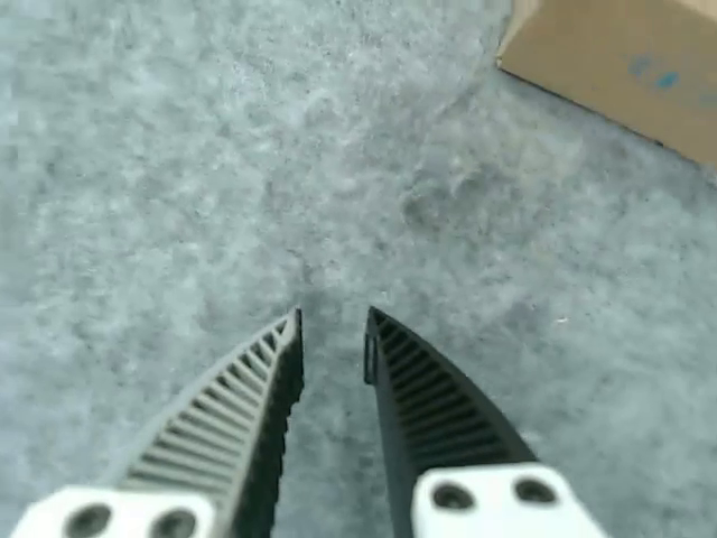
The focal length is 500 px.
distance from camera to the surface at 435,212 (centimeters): 17.5
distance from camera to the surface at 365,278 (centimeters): 16.8
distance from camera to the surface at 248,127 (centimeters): 17.4
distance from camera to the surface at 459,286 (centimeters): 17.1
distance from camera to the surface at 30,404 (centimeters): 15.1
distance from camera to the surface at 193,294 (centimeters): 16.1
